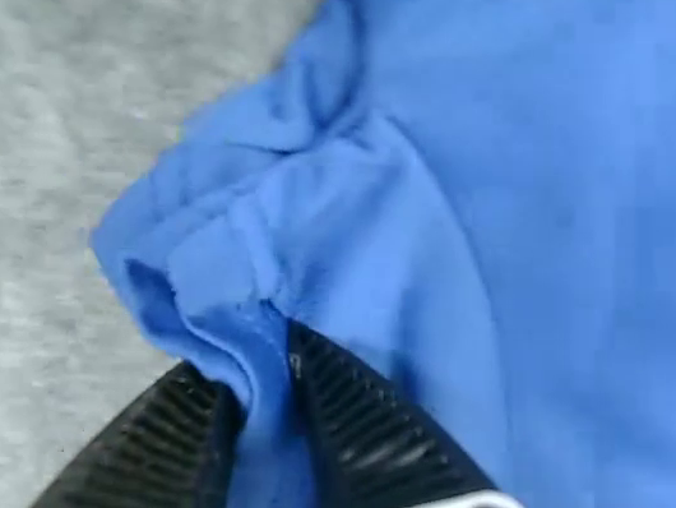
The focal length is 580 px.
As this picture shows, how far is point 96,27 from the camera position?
3.91 inches

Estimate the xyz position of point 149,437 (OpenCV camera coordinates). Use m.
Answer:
(-0.031, 0.030, 0.093)

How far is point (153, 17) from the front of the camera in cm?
9.9

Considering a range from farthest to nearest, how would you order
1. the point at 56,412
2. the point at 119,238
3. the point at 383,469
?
the point at 56,412 → the point at 119,238 → the point at 383,469

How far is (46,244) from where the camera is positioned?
117 millimetres

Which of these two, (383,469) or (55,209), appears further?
(55,209)

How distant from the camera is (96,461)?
8.8 cm

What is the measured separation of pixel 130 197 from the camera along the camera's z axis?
4.38 inches

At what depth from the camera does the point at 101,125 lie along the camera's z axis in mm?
107

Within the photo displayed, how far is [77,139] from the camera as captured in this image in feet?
0.354

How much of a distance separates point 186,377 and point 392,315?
45 mm

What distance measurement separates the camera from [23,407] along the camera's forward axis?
135mm

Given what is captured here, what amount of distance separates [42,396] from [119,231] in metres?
0.050

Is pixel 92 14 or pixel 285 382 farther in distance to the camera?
pixel 285 382

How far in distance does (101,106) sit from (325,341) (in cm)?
6.2

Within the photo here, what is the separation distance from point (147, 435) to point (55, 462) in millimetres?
66

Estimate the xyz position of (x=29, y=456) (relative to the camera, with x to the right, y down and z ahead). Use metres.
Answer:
(-0.076, 0.050, 0.141)

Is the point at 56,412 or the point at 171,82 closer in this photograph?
the point at 171,82

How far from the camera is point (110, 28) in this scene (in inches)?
3.92

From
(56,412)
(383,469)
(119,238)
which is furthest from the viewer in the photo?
(56,412)

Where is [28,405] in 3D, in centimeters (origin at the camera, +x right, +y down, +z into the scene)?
(-7.3, 3.5, 13.4)

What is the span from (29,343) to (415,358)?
8.5cm
